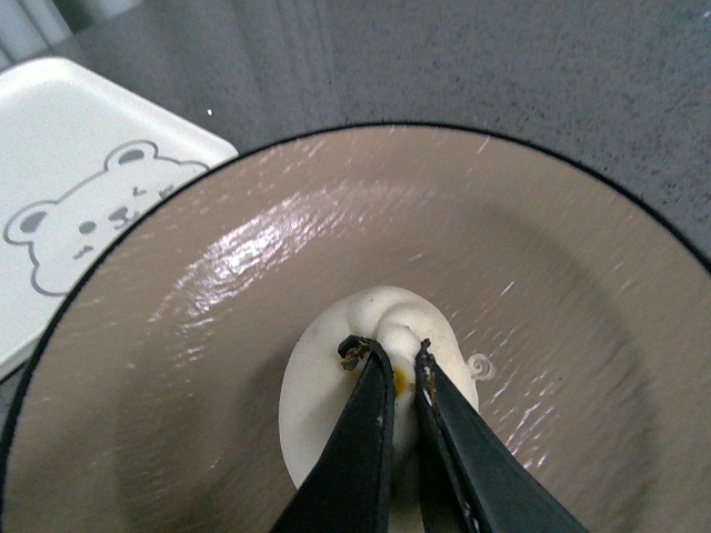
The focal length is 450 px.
Seen from the camera, the spot at (321,362) lies at a depth of 10 cm.
Seen from the camera, the spot at (463,475) lies at a depth of 6 cm.
Seen from the camera, the spot at (547,310) lies at a depth of 16 cm.
Seen from the camera, the spot at (582,152) lies at a depth of 24 cm.
Seen from the camera, the spot at (392,172) lies at a depth of 19 cm.
